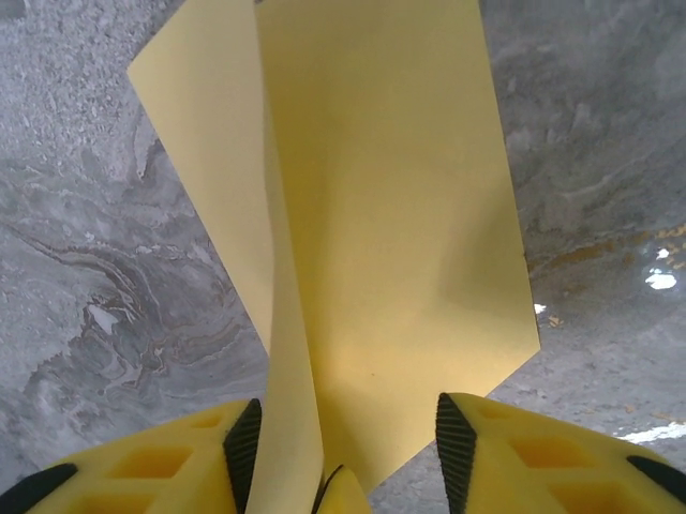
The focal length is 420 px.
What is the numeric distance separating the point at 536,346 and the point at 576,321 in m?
0.01

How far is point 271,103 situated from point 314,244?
4.0 cm

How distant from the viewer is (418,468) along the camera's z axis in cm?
15.8

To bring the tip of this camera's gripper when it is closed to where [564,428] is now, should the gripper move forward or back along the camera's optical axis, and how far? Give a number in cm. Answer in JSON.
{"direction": "back", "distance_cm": 2.2}

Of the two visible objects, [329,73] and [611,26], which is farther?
[329,73]

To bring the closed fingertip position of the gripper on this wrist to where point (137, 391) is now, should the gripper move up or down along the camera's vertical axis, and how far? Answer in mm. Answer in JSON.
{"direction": "down", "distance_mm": 44}

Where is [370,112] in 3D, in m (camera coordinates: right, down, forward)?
(0.006, -0.032, 0.094)

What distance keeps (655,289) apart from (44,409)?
1.521ft

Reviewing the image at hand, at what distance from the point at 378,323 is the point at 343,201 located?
0.04m

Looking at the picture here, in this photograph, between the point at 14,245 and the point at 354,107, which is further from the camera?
the point at 14,245

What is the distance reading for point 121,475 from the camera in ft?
0.21

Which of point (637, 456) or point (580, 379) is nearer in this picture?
point (637, 456)

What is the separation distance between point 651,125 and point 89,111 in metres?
0.15

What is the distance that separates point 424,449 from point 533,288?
0.269ft

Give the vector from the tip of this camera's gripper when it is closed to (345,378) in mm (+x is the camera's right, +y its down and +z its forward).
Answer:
(-1, 6, 50)

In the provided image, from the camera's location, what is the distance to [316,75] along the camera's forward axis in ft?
0.31

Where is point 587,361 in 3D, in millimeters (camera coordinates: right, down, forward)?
(60, 26, 102)

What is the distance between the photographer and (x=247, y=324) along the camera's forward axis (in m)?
0.16

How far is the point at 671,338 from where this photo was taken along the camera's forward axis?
90mm

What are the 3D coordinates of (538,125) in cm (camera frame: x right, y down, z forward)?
(3.7, -2.5, 8.0)

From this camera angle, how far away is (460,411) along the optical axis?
81mm

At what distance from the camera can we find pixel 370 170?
0.332ft

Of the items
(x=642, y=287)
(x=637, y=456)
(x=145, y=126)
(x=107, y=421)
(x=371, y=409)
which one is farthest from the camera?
(x=107, y=421)

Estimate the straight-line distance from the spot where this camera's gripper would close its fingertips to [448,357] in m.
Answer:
0.04

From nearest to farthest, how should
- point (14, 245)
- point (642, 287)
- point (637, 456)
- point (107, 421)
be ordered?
point (637, 456) < point (642, 287) < point (14, 245) < point (107, 421)

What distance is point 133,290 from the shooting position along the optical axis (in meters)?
0.18

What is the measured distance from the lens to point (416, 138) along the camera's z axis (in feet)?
0.30
